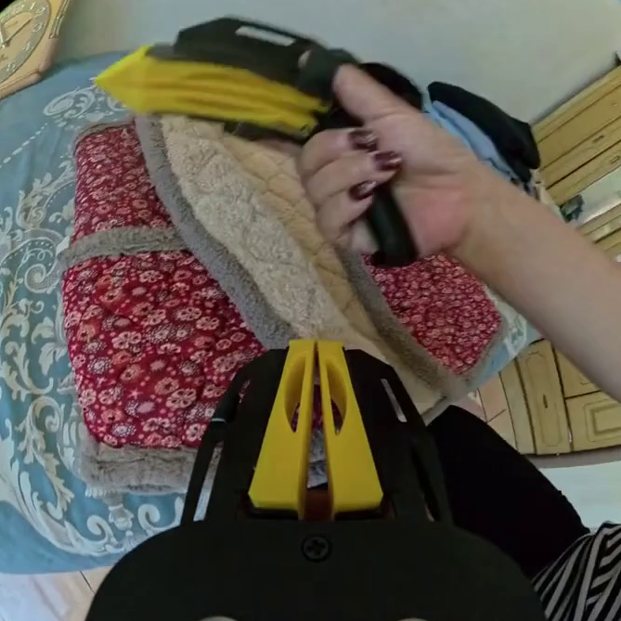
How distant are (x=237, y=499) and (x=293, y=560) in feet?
0.08

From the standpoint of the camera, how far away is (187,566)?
34mm

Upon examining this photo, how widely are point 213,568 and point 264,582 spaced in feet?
0.04

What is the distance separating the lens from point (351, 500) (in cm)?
5.5

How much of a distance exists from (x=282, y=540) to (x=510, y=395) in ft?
6.21

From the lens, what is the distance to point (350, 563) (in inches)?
1.41

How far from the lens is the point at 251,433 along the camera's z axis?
2.91 inches

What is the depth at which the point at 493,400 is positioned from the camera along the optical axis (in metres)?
1.43

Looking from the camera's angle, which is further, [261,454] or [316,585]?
[261,454]

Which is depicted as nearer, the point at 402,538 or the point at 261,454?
the point at 402,538

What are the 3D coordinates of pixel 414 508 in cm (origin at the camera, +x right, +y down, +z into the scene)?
(2.7, 5.0, 5.1)

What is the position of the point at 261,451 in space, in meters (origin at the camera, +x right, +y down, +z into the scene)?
(-0.015, 0.041, 0.068)

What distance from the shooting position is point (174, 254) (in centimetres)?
23.0

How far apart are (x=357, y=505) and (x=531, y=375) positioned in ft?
5.89

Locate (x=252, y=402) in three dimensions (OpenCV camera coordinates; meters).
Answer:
(-0.020, 0.031, 0.085)

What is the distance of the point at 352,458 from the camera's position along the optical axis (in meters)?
0.07

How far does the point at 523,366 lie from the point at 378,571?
1803mm

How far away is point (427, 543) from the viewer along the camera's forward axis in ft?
0.12

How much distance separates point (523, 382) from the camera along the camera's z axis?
4.126ft
